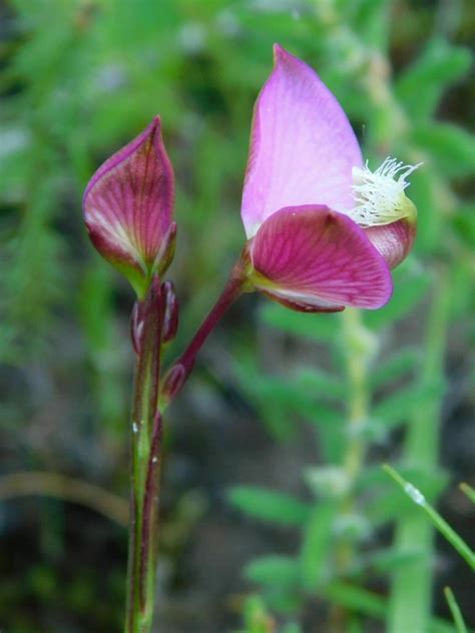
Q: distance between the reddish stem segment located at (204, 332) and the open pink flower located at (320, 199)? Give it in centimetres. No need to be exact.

1

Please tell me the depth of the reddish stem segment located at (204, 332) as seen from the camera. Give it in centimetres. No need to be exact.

8

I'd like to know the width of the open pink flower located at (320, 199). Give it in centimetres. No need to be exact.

1

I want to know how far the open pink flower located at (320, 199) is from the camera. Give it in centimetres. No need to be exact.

8

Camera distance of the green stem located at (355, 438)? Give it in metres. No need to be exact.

0.13

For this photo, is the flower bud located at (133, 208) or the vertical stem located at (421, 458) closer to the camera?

flower bud

